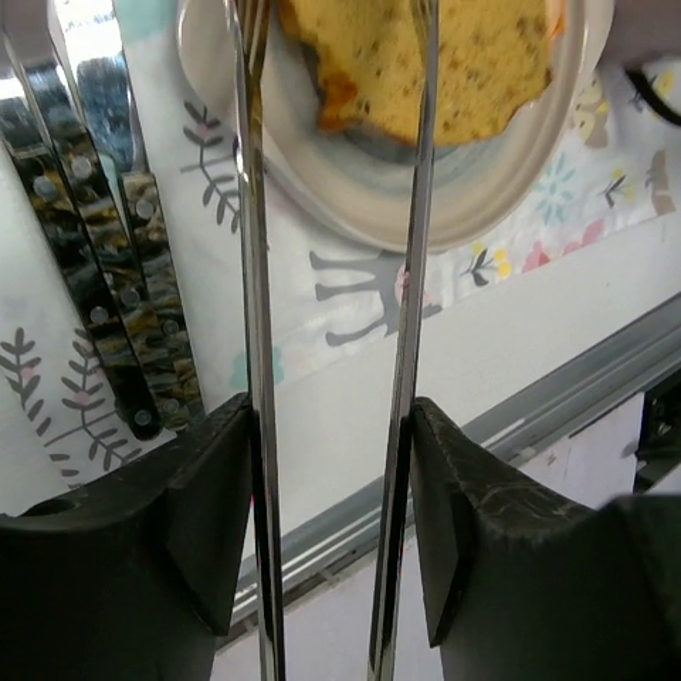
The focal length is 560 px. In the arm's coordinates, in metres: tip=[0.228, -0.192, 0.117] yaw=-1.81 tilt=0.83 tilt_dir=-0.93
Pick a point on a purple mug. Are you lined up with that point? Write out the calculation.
Purple mug: at (651, 29)
Going straight down, the gripper lands at: (201, 329)
Error right in the picture: about 0.221 m
Error up in the picture: about 0.132 m
Picture right, in the arm's axes = (cos(yaw), sin(yaw)) = (cos(-1.81), sin(-1.81)) = (-0.237, -0.972)
Picture up, in the arm's axes = (-sin(yaw), cos(yaw)) = (0.972, -0.237)
Move = error right * picture right + error up * picture up = 0.221 * (-0.237, -0.972) + 0.132 * (0.972, -0.237) = (0.076, -0.246) m
Target = tip + move = (0.228, -0.192) + (0.076, -0.246) = (0.304, -0.438) m
Distance to move = sqrt(0.076^2 + (-0.246)^2) = 0.257 m
Lined up (within 0.02 m)? 0.257 >= 0.02, so no
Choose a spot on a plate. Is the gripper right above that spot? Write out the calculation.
Plate: at (352, 187)
Going straight down, the gripper lands at: (201, 329)
Error right in the picture: about 0.068 m
Error up in the picture: about 0.056 m
Picture right, in the arm's axes = (cos(yaw), sin(yaw)) = (cos(-1.81), sin(-1.81)) = (-0.237, -0.972)
Picture up, in the arm's axes = (-sin(yaw), cos(yaw)) = (0.972, -0.237)
Move = error right * picture right + error up * picture up = 0.068 * (-0.237, -0.972) + 0.056 * (0.972, -0.237) = (0.038, -0.079) m
Target = tip + move = (0.228, -0.192) + (0.038, -0.079) = (0.266, -0.271) m
Distance to move = sqrt(0.038^2 + (-0.079)^2) = 0.088 m
Lined up (within 0.02 m)? 0.088 >= 0.02, so no
